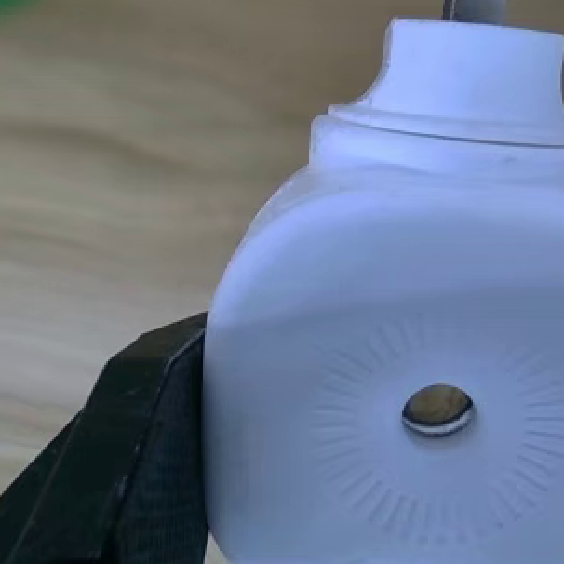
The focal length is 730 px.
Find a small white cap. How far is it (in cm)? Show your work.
Position in the image: (456, 80)
Edges: (456, 136), (468, 25)
Apparent size = √((468 − 456)² + (136 − 25)²) = 112 px
Real size ≈ 1.2 cm
Distance from the camera = focal length × real size ÷ apparent size = 730 × 1.2 ÷ 112 = 7.8 cm
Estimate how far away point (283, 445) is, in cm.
8.4
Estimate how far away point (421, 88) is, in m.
0.080
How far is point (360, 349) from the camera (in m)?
0.082
